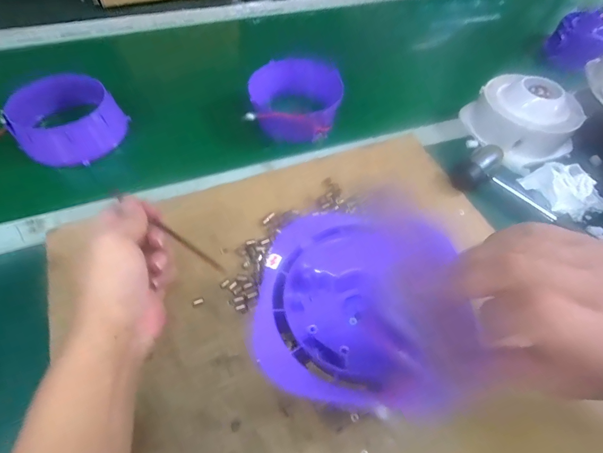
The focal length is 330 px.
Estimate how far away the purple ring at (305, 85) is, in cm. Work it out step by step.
Edge pixels: (248, 94), (344, 94)
Actual size ≈ 13.8 cm
Size in the image = 344 - 248 = 96 px
Depth = focal length · actual size / size in the image = 330 · 13.8 / 96 = 47.4 cm
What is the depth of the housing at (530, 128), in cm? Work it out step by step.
Edge pixels: (487, 82), (564, 155)
Actual size ≈ 14.8 cm
Size in the image = √((564 - 487)² + (155 - 82)²) = 106 px
Depth = focal length · actual size / size in the image = 330 · 14.8 / 106 = 46.1 cm
